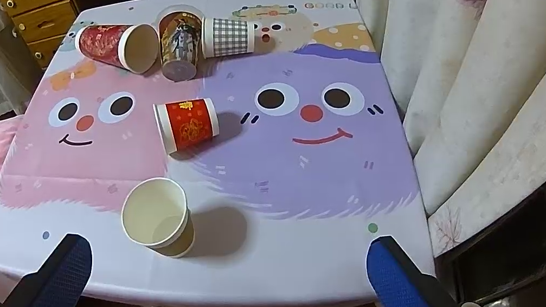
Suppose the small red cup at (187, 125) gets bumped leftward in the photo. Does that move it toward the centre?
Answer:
no
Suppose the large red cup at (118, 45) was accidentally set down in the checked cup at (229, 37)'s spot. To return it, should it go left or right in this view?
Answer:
left
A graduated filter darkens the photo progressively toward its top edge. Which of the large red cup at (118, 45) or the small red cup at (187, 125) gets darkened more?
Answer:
the large red cup
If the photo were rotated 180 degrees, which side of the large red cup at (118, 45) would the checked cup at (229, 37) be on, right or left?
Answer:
left
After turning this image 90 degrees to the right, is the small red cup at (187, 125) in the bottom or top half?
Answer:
top
